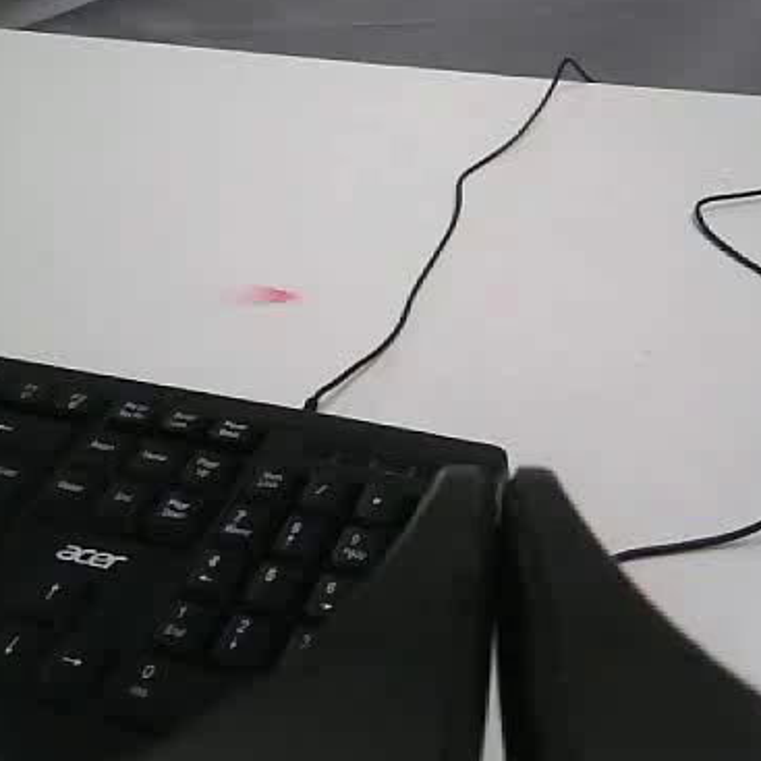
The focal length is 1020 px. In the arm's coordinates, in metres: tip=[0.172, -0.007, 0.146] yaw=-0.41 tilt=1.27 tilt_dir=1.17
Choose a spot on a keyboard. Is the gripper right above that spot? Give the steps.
Keyboard: at (92, 515)
Where the gripper would land: below the image
Error right in the image ≈ -0.125 m
Error up in the image ≈ 0.145 m
Image right, in the arm's axes = (cos(yaw), sin(yaw)) = (cos(-0.41), sin(-0.41)) = (0.917, -0.399)
Image up, in the arm's axes = (-sin(yaw), cos(yaw)) = (0.399, 0.917)
Move = error right × image right + error up × image up = -0.125 × (0.917, -0.399) + 0.145 × (0.399, 0.917) = (-0.057, 0.183) m
New position = tip + move = (0.172, -0.007) + (-0.057, 0.183) = (0.115, 0.176) m
Distance to move = √((-0.057)² + 0.183²) = 0.192 m
Lined up (within 0.02 m)? 0.192 ≥ 0.02, so no
